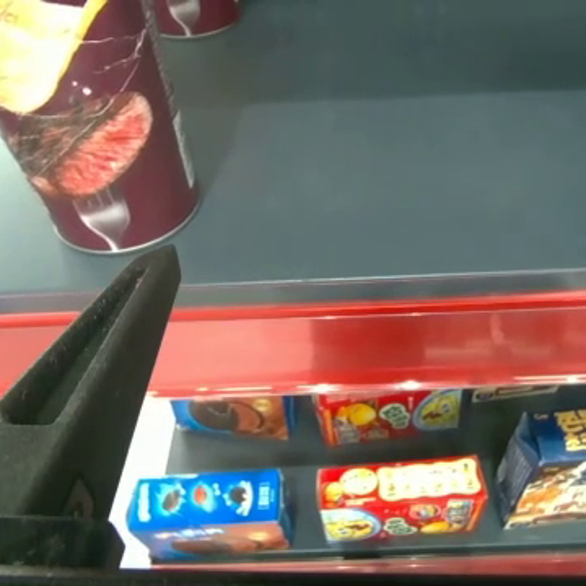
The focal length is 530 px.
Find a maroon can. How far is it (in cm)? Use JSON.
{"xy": [56, 56], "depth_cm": 16.9}
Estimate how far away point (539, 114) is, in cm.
28.0
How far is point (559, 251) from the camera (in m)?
0.22
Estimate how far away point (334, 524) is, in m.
0.50
